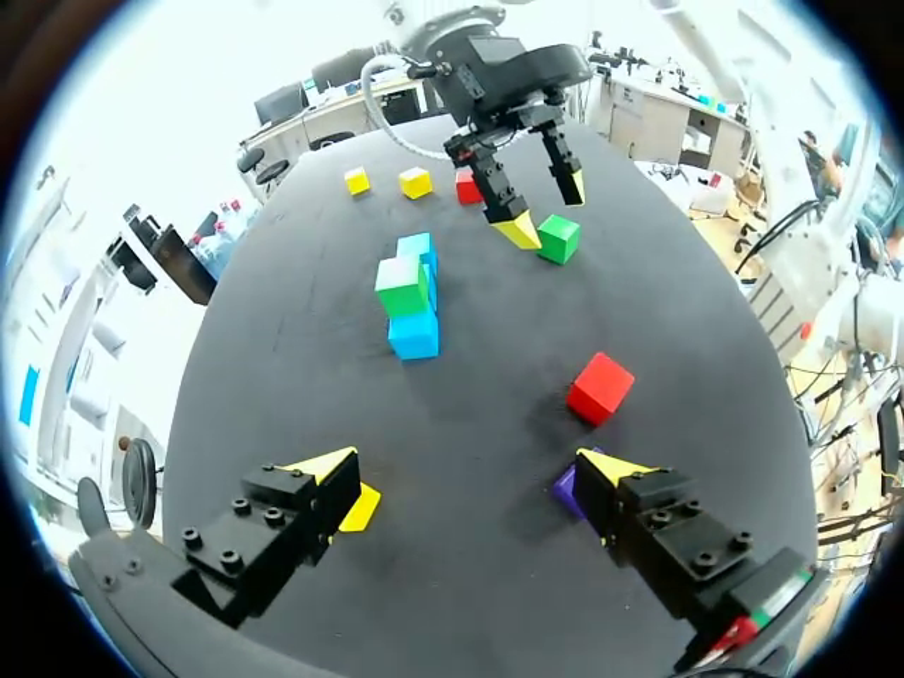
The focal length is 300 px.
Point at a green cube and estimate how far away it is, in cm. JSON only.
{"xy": [403, 288], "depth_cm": 18.6}
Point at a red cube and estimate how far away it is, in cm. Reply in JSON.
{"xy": [601, 387], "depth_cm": 16.3}
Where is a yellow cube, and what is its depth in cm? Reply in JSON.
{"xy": [415, 180], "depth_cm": 33.0}
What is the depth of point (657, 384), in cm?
18.7
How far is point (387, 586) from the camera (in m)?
0.138
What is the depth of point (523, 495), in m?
0.164
